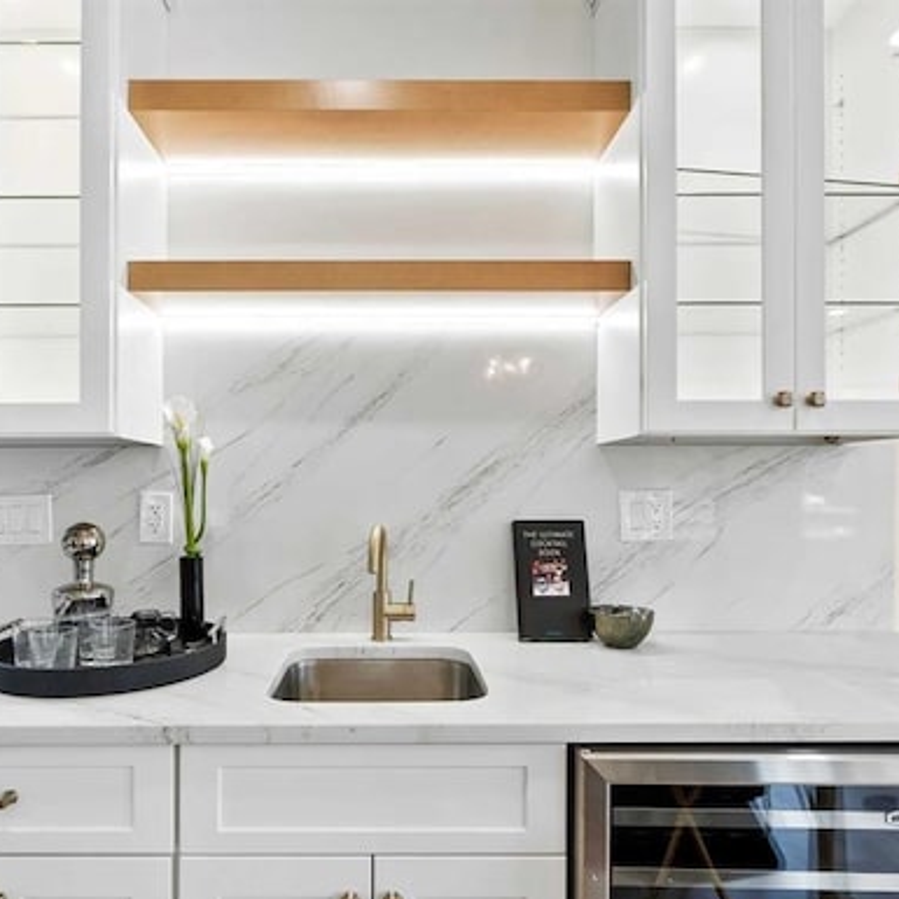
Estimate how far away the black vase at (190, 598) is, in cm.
178.3
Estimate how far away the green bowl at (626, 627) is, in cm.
178.9
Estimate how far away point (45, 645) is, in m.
1.516
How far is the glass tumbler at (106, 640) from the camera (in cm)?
156.5
